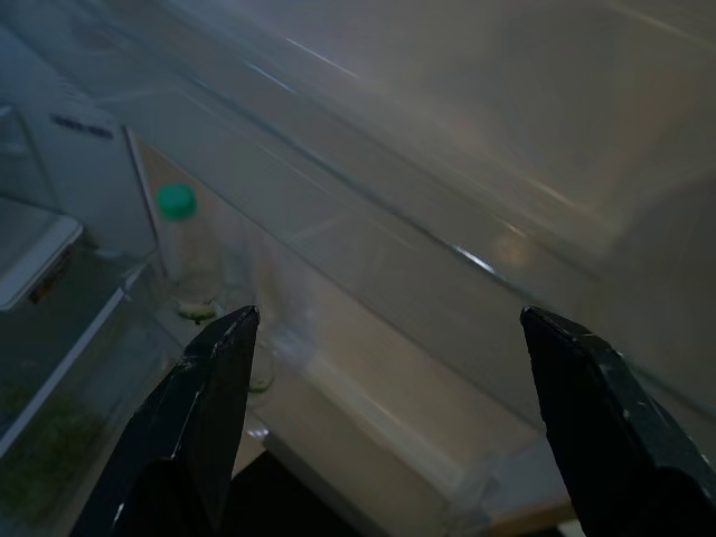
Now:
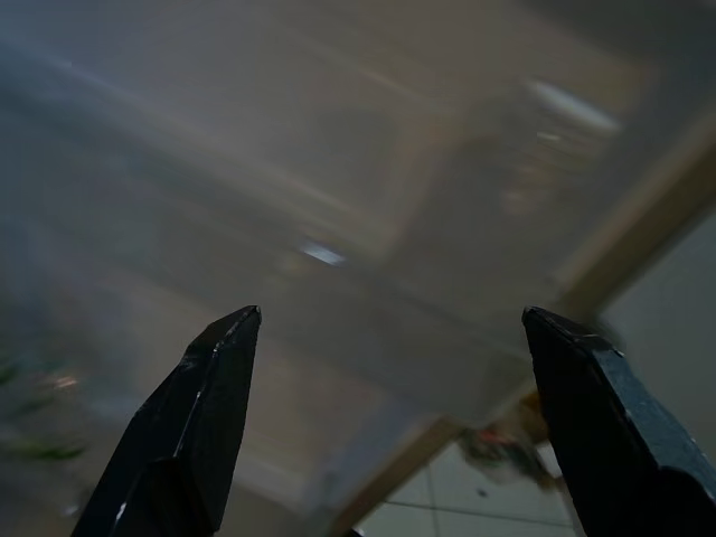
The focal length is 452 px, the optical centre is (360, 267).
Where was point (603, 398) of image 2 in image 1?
on the gripper
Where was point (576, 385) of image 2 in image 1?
on the gripper
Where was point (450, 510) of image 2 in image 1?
hidden
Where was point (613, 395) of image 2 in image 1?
on the gripper
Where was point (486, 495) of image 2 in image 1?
hidden
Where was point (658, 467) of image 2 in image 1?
on the gripper
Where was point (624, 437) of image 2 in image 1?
on the gripper
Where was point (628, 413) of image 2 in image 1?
on the gripper
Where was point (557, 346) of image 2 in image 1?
on the gripper
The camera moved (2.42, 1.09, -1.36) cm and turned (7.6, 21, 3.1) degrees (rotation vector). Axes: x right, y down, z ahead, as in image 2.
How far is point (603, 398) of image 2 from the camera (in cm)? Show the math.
Match in image 1: it moves with the camera, so can't triangulate
Estimated depth ≈ 7.6 cm
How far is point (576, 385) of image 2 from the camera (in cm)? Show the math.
Match in image 1: it moves with the camera, so can't triangulate
Estimated depth ≈ 8.6 cm
